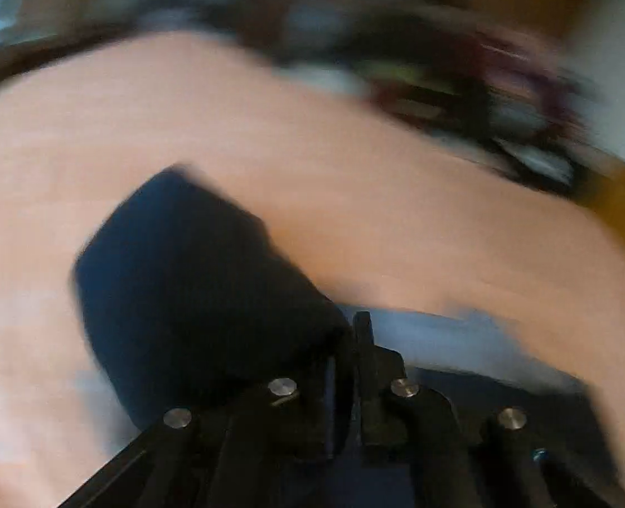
- the surface at x=309, y=57 camera depth (mm): 1405
- the surface at x=524, y=6 camera depth (mm): 1412
- the surface at x=584, y=17 camera depth (mm): 1358
